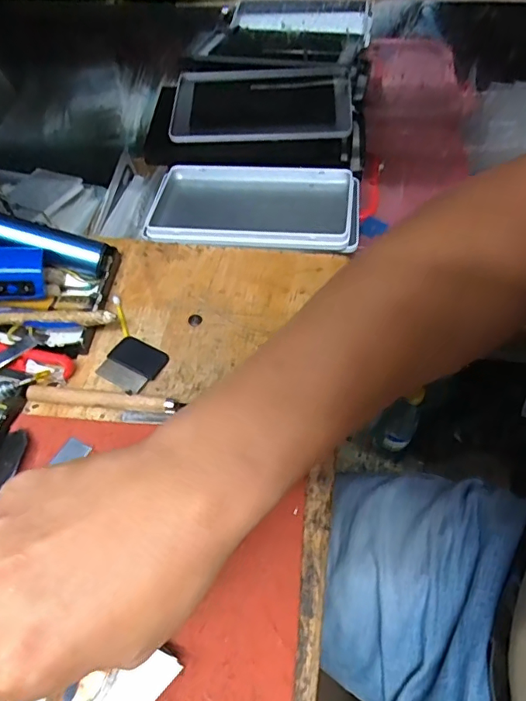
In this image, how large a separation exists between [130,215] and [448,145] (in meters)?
0.356

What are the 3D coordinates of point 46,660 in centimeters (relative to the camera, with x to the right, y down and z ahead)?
(-7.1, 10.2, 16.6)

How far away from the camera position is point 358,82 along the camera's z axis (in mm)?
586

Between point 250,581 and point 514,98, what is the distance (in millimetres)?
525

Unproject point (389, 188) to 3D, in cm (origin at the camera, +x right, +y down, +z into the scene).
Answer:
(12.9, -16.5, 51.2)

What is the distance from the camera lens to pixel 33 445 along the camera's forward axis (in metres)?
0.331

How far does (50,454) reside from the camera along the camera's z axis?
327 millimetres

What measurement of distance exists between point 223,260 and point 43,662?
1.028 ft

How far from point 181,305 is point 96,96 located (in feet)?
1.466

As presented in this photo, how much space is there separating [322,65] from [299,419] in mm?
439

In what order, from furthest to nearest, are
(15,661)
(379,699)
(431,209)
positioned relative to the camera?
(379,699) → (431,209) → (15,661)

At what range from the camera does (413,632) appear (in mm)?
419

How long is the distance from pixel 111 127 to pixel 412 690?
701 millimetres

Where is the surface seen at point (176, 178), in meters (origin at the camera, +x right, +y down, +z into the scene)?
(-0.085, -0.168, 0.492)

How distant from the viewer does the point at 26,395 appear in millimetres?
346

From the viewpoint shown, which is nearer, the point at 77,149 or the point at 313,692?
the point at 313,692

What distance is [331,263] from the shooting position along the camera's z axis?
1.363ft

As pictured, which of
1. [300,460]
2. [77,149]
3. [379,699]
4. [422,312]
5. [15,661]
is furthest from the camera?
[77,149]

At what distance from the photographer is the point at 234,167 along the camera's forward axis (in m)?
0.474

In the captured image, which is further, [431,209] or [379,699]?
[379,699]

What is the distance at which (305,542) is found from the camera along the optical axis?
0.292 meters

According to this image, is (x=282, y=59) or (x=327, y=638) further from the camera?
(x=282, y=59)

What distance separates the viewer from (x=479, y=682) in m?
0.351
